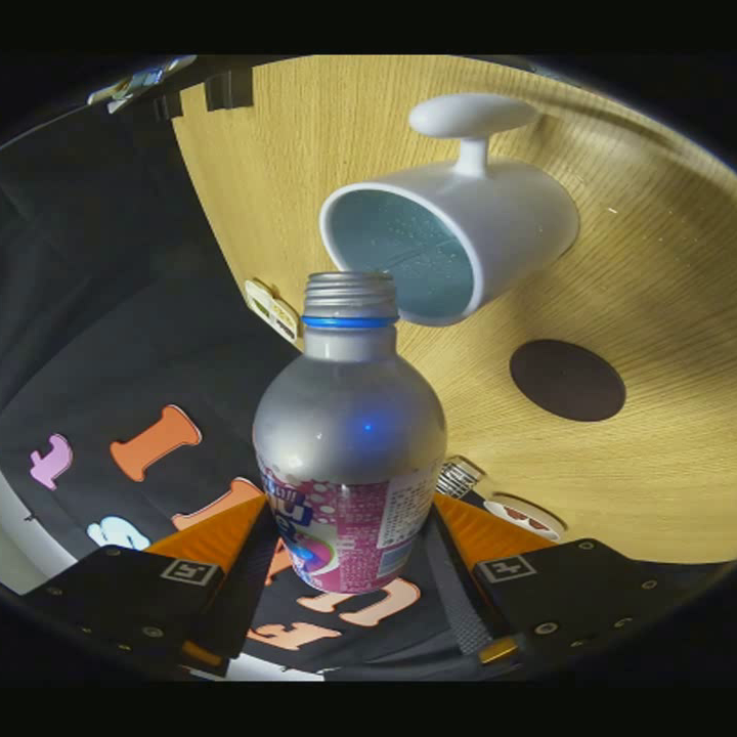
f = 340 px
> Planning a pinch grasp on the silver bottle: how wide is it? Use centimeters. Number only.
5.9
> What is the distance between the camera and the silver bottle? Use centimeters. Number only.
8.9
